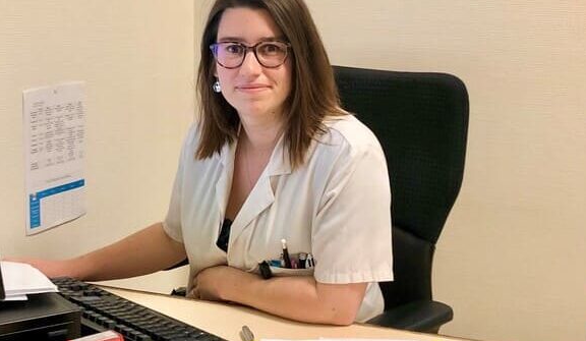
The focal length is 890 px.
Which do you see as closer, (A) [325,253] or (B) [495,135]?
(A) [325,253]

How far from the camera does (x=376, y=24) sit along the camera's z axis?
2.47 meters

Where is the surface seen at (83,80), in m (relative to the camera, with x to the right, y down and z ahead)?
(-0.49, -0.21, 2.05)

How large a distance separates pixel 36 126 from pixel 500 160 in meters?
1.23

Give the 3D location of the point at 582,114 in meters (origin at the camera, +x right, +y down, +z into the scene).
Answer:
(0.73, -0.14, 2.33)

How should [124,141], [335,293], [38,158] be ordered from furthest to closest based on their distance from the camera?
[124,141]
[38,158]
[335,293]

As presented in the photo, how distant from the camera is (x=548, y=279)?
2438mm

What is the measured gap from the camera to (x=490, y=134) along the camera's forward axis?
242 centimetres

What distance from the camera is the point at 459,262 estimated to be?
8.31ft

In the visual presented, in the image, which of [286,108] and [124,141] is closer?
[286,108]

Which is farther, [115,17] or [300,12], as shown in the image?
[115,17]

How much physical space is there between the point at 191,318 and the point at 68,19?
0.79 metres

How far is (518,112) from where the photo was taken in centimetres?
238

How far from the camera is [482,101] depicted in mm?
2412

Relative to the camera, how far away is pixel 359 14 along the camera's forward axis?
2488 mm

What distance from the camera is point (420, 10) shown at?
242 cm

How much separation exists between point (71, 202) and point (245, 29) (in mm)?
626

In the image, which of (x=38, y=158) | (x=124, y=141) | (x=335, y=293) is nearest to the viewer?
(x=335, y=293)

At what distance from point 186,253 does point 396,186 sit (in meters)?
0.49

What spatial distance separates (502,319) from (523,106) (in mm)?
588

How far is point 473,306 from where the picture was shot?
8.31 feet

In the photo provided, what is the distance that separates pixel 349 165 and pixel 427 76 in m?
0.42

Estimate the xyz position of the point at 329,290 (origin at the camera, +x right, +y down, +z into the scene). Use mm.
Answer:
(63, 211, 1588)
